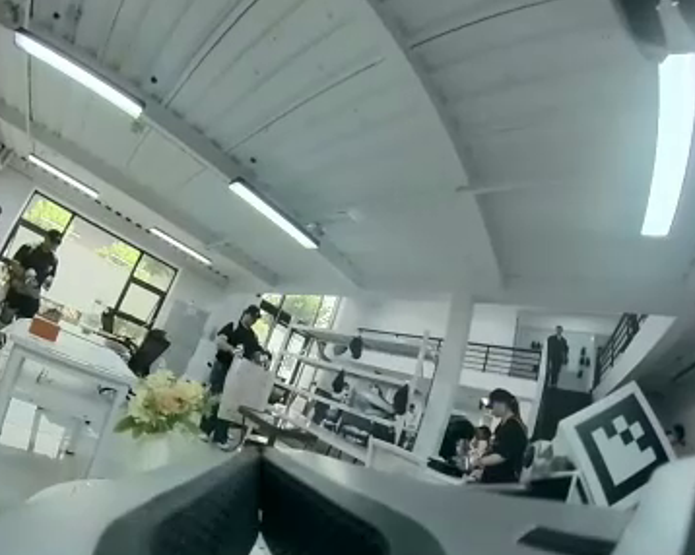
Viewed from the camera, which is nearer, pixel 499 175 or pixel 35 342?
pixel 35 342

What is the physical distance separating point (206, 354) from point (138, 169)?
3.09 m

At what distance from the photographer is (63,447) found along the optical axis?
1108 millimetres

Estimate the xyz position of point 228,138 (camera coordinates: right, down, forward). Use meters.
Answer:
(-1.016, -1.305, 2.390)

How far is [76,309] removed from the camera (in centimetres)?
305.7

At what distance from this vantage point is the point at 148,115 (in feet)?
6.43

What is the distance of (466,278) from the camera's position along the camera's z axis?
3533 mm

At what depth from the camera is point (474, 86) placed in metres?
1.61

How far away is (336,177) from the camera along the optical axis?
264.4 centimetres

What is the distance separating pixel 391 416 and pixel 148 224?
4292mm

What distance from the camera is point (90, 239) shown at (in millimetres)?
3218

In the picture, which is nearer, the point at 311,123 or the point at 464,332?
the point at 311,123

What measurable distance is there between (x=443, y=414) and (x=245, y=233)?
3365 mm

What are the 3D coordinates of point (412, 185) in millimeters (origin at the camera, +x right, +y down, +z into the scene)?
(567, -775, 2533)

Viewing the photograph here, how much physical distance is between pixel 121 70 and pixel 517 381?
25.947ft

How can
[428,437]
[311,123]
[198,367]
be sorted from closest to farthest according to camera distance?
1. [311,123]
2. [428,437]
3. [198,367]

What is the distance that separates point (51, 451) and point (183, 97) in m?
2.89

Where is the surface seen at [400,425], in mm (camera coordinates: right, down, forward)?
(551, 1349, 2596)

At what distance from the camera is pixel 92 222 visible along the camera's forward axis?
127.52 inches

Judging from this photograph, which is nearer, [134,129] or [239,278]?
[134,129]

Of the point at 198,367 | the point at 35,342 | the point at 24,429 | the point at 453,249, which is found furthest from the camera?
the point at 198,367

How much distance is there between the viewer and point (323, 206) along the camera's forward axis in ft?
10.17

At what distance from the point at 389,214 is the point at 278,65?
5.531ft
